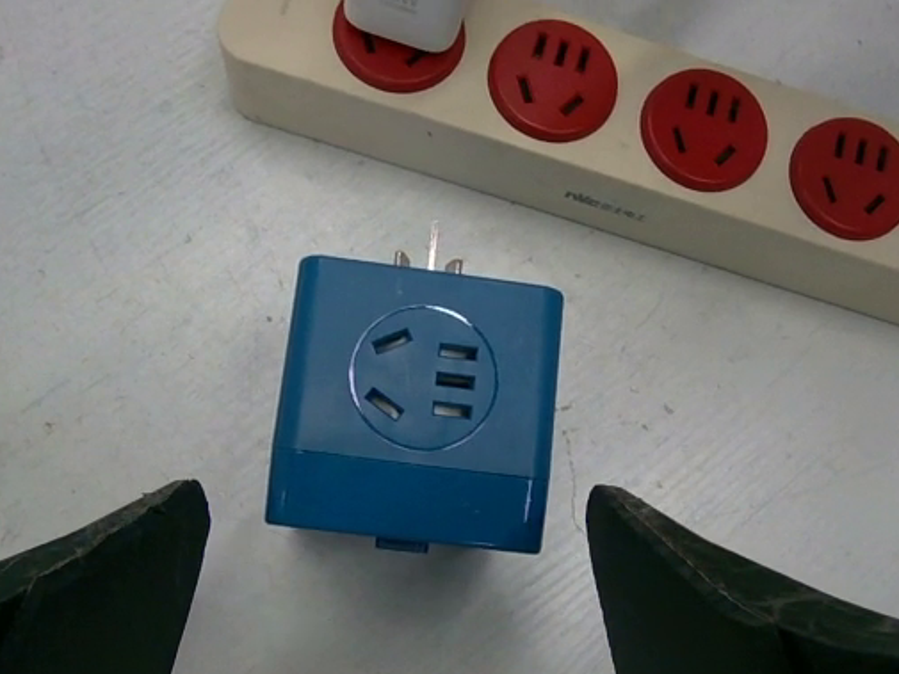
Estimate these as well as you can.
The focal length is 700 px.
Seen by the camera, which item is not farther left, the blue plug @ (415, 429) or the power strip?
the power strip
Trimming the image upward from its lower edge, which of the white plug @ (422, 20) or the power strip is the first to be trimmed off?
the power strip
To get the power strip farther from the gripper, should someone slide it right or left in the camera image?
right
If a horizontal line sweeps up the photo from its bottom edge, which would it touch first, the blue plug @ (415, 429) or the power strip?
the blue plug
